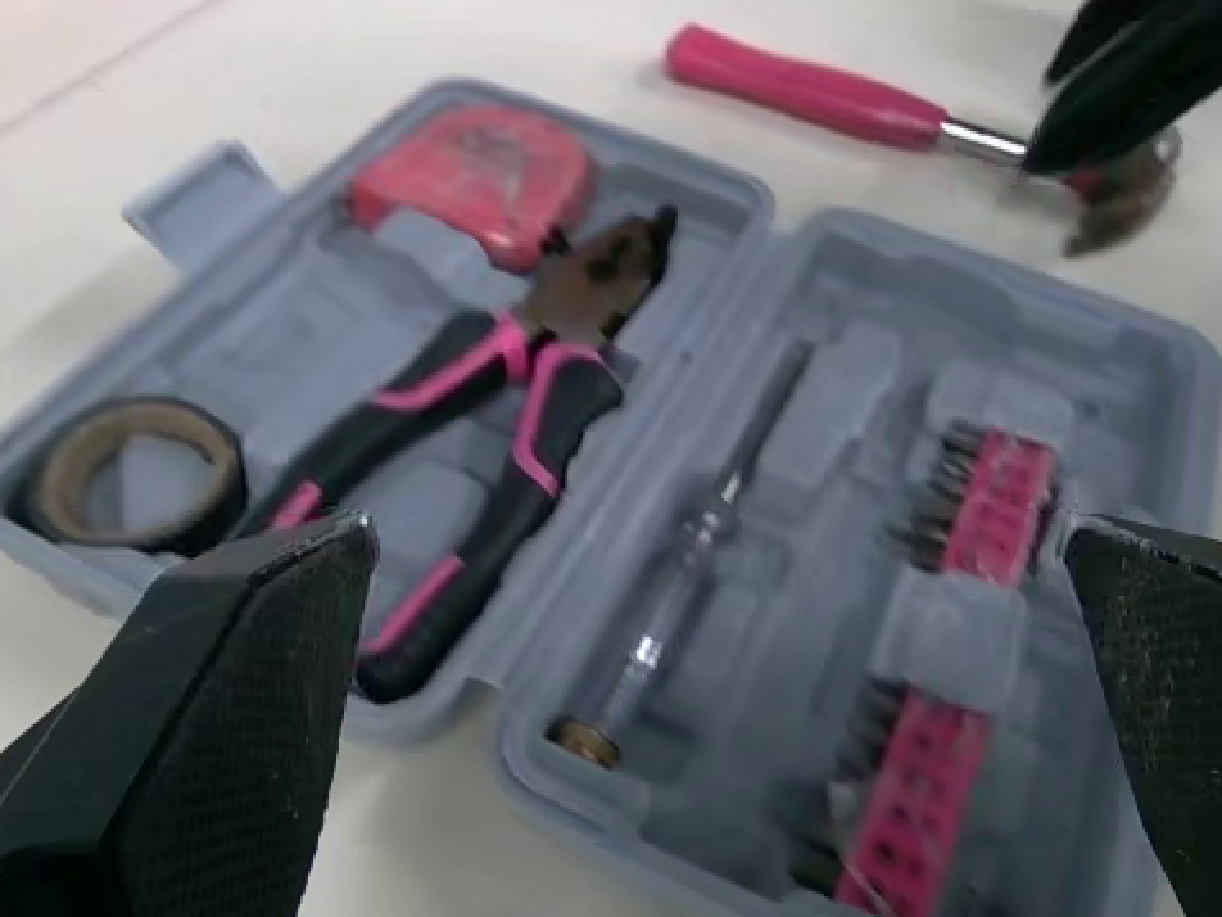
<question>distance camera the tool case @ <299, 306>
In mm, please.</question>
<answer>I'd say 263 mm.</answer>
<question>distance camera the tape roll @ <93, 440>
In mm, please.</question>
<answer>I'd say 228 mm.</answer>
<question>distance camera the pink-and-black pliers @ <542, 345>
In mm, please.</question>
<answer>I'd say 258 mm.</answer>
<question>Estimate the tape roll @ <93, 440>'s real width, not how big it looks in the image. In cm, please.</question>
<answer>The tape roll @ <93, 440>: about 4.5 cm.</answer>
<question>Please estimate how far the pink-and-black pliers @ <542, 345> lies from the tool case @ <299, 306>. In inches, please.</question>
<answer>I get 2.6 in.</answer>
